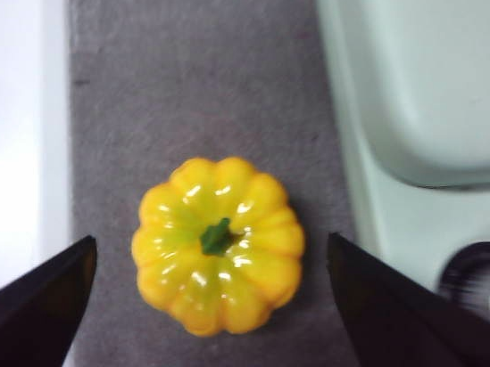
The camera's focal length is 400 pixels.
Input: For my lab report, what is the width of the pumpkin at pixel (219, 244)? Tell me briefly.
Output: Around 74 mm across.
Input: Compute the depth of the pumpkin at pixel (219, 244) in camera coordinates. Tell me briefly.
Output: Somewhere near 165 mm.
